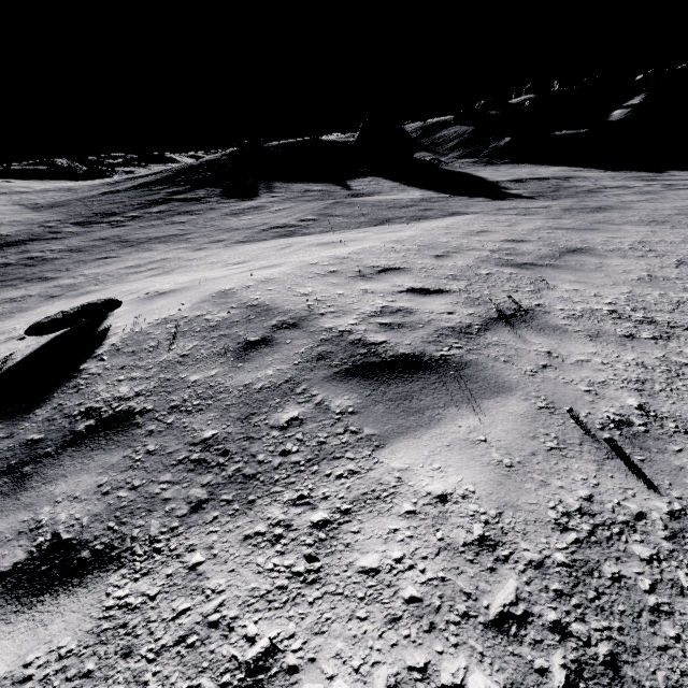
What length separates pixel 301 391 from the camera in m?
2.71

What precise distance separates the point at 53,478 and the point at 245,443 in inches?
50.2

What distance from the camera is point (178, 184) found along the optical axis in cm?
2420

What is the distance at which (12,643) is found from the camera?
1.49m

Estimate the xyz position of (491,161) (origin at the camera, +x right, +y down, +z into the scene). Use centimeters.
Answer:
(2365, -2915, 5503)

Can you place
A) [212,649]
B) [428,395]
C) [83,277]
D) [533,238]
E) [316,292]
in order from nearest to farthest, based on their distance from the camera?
[212,649]
[428,395]
[316,292]
[533,238]
[83,277]

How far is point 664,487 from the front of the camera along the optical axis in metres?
1.77

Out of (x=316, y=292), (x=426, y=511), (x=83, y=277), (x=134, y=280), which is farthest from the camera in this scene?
(x=83, y=277)

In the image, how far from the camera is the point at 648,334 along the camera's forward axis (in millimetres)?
3352

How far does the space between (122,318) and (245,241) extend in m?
7.48

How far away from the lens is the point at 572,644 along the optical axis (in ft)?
4.00

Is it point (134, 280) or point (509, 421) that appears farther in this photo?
point (134, 280)

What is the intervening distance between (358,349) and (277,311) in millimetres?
1215

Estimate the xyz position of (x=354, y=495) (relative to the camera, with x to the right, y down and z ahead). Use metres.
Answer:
(0.06, 0.82, 1.87)

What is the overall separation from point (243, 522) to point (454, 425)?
1.39 m

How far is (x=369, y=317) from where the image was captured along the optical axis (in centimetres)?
362

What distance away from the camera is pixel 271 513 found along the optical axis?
1.87 m

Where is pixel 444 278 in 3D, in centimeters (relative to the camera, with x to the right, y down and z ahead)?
(145, -94, 497)

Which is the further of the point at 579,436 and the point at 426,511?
the point at 579,436

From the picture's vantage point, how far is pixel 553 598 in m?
1.34

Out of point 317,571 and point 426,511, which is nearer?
point 317,571

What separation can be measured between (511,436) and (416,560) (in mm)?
990

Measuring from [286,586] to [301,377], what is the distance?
157 centimetres
